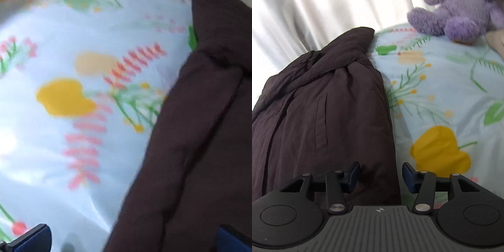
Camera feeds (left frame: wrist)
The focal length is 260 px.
- Estimate how far from the lens pixel [235, 101] is. Measure in millimeters.
- 271 millimetres
- Estimate how far from the lens pixel [242, 249] is. Measure in millimeters.
- 98 millimetres
- Estimate how far from the lens pixel [190, 66] is. Measure in millimeters.
- 296 millimetres
- Estimate how far from the lens pixel [237, 95] is. Measure in millimeters.
- 279 millimetres
- Estimate how far from the lens pixel [212, 84] is. Measure in millimeters.
- 279 millimetres
